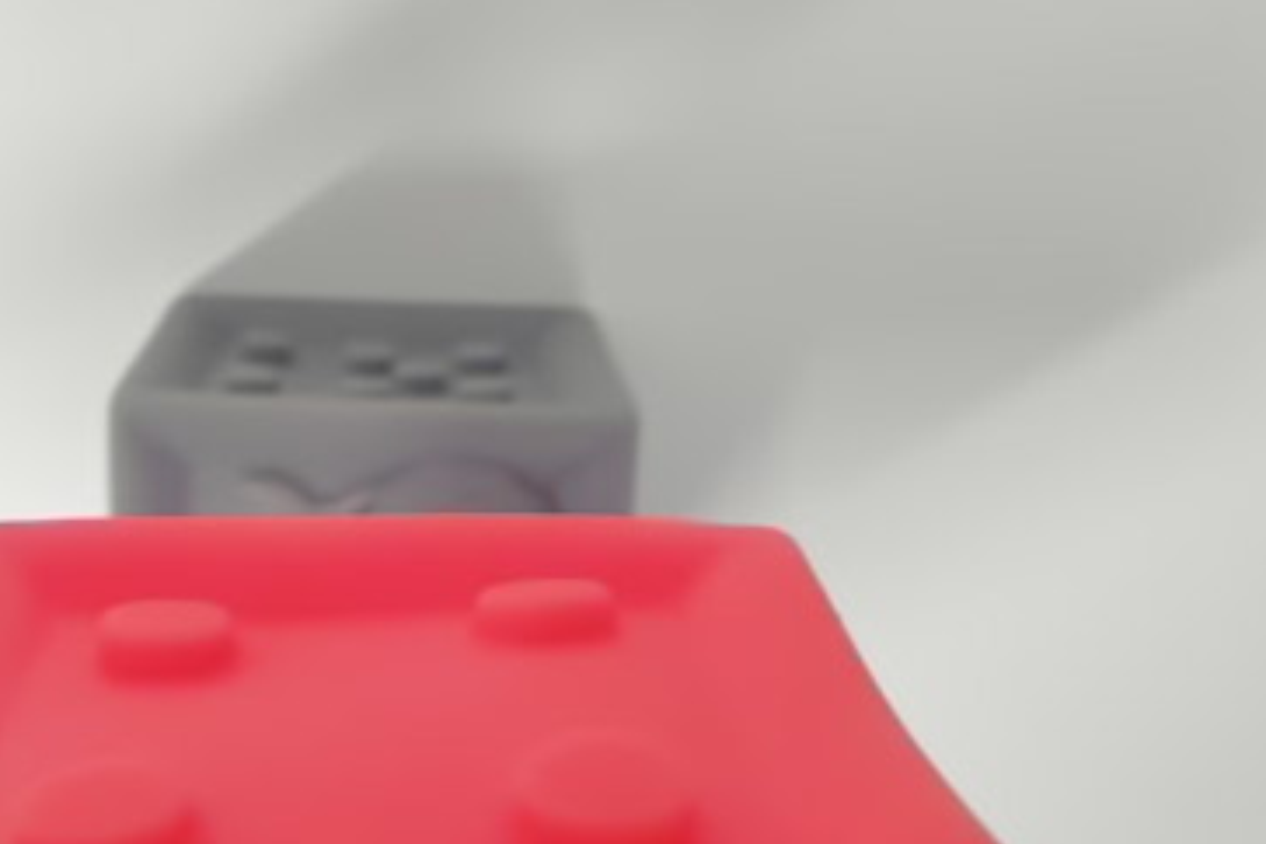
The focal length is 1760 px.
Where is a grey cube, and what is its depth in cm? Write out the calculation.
Location: (263, 402)
Edge pixels: (113, 404), (633, 404)
Apparent span = 633 − 113 = 520 px
Physical span ≈ 5.2 cm
Depth = focal length × physical span ÷ apparent span = 1760 × 5.2 ÷ 520 = 17.6 cm
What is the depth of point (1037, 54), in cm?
21.7
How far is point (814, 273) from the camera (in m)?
0.225
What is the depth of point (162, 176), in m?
0.222
